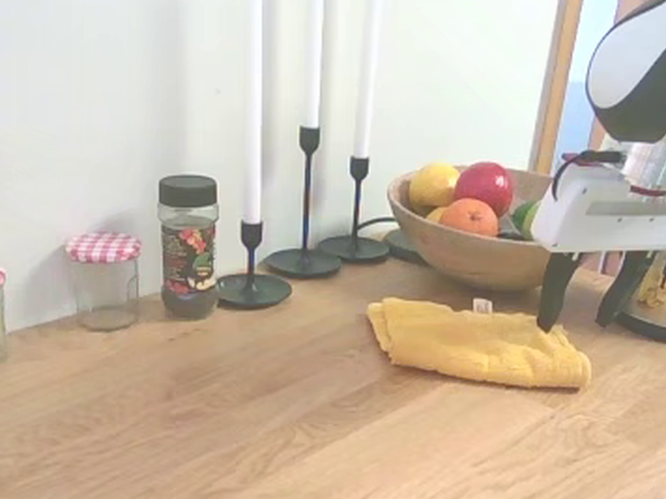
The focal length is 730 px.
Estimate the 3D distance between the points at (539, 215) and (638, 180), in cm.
9.1
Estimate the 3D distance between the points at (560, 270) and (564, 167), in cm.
11.6
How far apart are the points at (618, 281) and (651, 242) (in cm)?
5.9
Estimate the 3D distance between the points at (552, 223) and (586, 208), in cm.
3.5
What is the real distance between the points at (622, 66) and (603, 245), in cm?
21.8
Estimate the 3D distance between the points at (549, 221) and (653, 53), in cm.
19.3
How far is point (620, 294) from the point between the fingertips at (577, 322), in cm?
5.3
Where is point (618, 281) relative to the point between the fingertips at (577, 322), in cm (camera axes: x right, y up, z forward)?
4.1, 4.4, -0.9
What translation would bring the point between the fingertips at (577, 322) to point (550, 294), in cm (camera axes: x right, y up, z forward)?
-4.2, 2.9, -3.7
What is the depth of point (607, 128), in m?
0.575
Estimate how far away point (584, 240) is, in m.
0.702
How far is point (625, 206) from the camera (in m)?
0.703
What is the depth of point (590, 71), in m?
0.575
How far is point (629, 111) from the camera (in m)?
0.544
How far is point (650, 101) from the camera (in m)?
0.531
